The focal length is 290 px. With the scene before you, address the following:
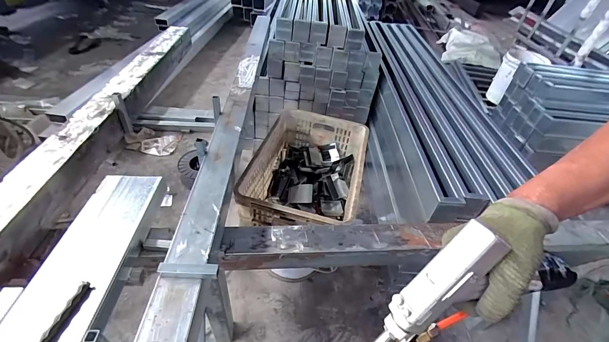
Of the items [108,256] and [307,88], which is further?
[307,88]

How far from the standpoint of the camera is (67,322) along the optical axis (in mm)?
499

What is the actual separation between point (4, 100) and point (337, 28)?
212.8 centimetres

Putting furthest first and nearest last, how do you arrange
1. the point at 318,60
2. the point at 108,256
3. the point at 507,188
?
the point at 507,188 → the point at 318,60 → the point at 108,256

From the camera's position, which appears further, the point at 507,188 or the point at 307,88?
the point at 507,188

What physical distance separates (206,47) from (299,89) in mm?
1509

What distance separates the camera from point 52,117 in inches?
61.79

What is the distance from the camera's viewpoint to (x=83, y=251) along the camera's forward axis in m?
0.60

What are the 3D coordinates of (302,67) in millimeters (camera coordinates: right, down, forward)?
(-9, -529, 1509)

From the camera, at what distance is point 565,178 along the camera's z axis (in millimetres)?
332

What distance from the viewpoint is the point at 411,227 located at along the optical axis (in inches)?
31.05

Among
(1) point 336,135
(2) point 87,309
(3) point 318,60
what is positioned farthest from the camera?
(3) point 318,60

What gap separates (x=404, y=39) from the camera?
7.090 feet

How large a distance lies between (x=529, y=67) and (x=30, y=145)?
281.3 centimetres

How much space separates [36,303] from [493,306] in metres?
0.71

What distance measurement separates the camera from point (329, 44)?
4.669 feet

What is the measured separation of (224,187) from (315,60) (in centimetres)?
103.3

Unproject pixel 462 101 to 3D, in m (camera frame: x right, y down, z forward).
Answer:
(1.143, -0.504, 2.125)

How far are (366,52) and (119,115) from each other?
1100 millimetres

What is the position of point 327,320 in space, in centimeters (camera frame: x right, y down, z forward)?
(9.7, 62.5, 122.8)

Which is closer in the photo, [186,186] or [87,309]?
[87,309]

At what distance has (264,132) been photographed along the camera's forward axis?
1.78 m

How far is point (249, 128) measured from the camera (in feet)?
5.64
